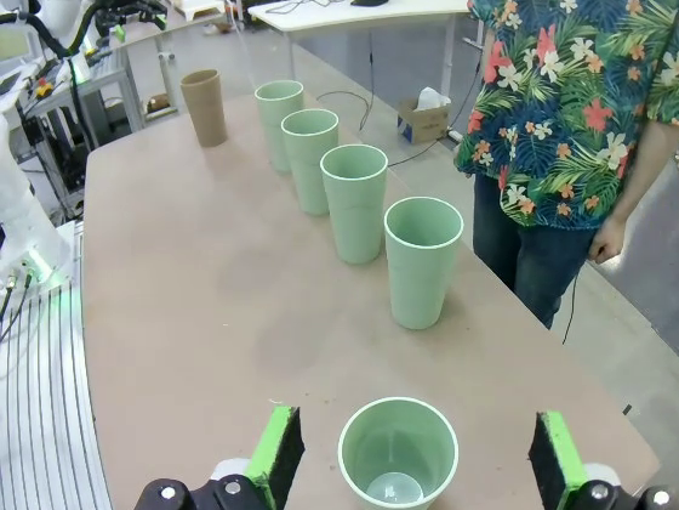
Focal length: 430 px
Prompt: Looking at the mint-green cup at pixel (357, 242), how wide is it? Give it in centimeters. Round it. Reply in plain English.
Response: The mint-green cup at pixel (357, 242) is roughly 7 cm across.

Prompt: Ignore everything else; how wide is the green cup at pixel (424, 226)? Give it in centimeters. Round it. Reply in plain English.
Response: The estimated width of the green cup at pixel (424, 226) is 7 cm.

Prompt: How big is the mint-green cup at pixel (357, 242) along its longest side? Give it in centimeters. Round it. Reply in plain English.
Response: The actual length of the mint-green cup at pixel (357, 242) is close to 18 cm.

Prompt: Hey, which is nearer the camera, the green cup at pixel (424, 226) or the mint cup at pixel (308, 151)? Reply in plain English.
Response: Comparing how far the green cup at pixel (424, 226) and the mint cup at pixel (308, 151) are from the camera, the nearer is the green cup.

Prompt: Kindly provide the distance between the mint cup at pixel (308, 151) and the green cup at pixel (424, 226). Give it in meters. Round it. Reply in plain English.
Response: A straight line from the mint cup at pixel (308, 151) to the green cup at pixel (424, 226) would be 0.23 m long.

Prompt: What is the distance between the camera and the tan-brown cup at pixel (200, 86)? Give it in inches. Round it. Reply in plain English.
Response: Measured from the camera, the tan-brown cup at pixel (200, 86) is 30 in away.

